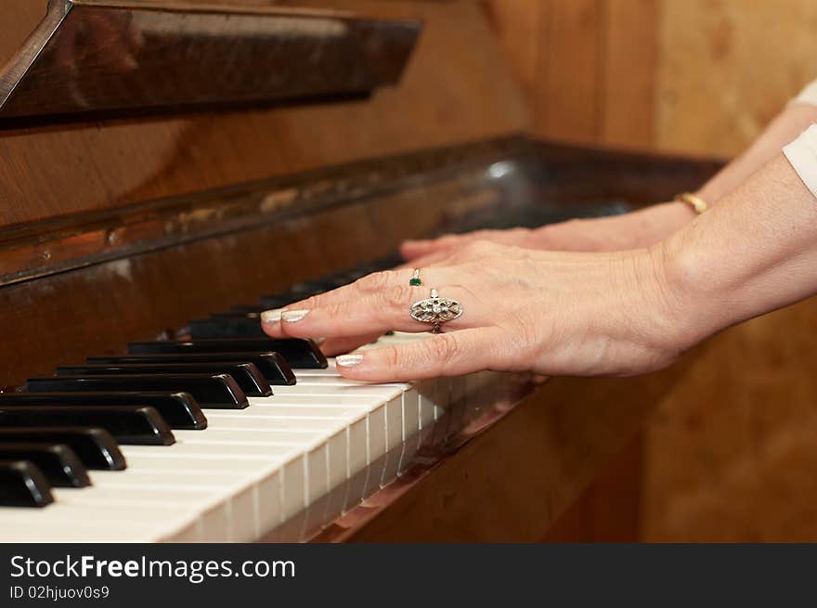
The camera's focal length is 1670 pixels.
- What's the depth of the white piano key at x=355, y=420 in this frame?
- 22.8 in, roughly.
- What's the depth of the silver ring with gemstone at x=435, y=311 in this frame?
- 25.6 in, roughly.
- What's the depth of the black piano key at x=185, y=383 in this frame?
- 23.4 in, roughly.
